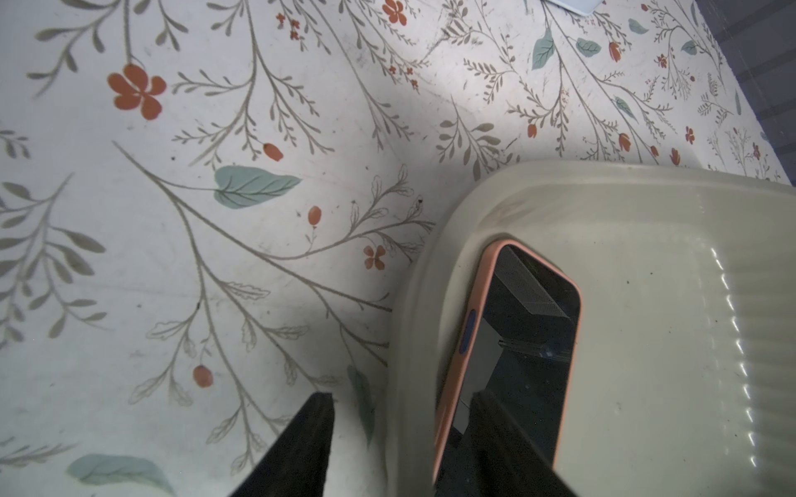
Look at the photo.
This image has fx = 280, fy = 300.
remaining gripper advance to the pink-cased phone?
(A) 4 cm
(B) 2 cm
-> B
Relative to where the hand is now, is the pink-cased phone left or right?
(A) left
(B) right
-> B
